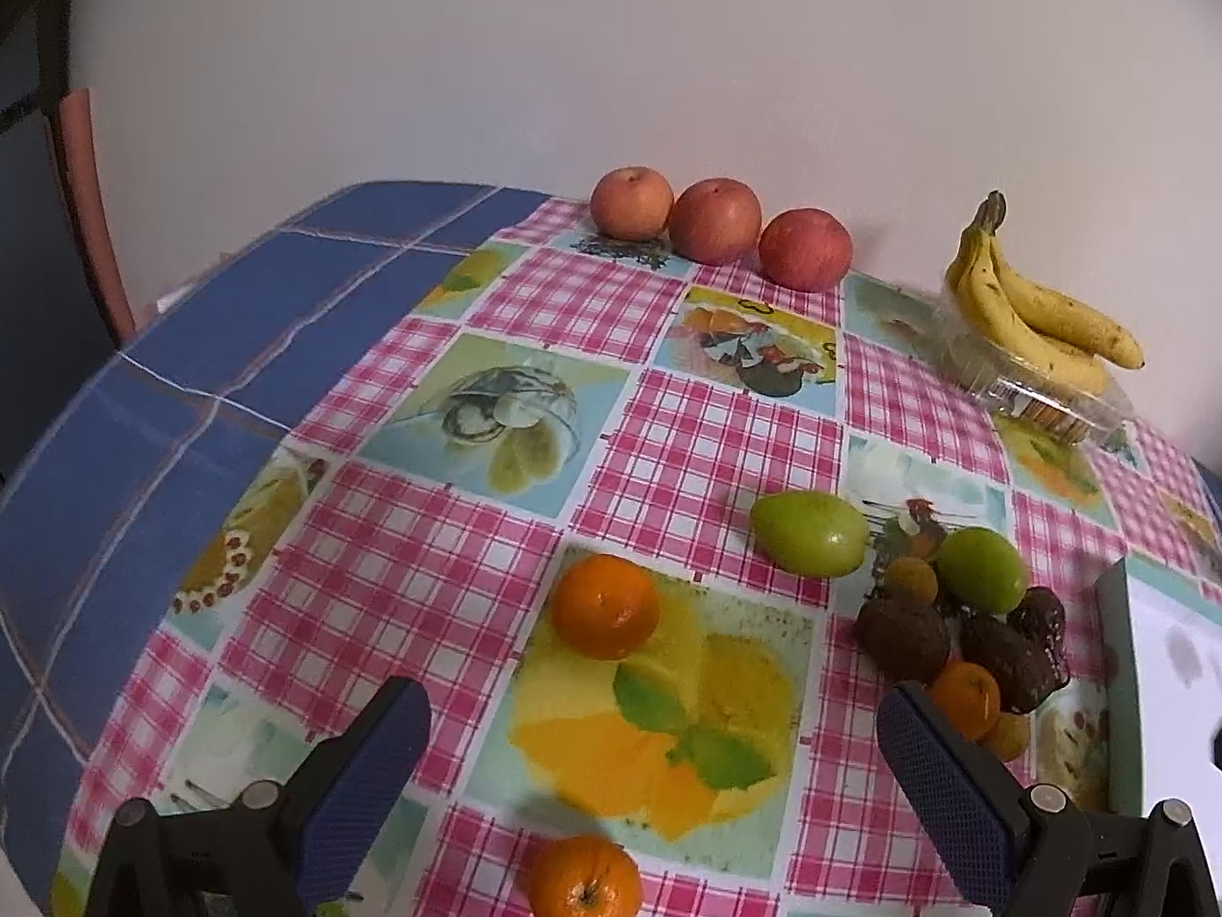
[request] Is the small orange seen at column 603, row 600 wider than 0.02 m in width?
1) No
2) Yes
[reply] 2
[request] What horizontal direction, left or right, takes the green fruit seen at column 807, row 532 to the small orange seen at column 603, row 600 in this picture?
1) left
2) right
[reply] 1
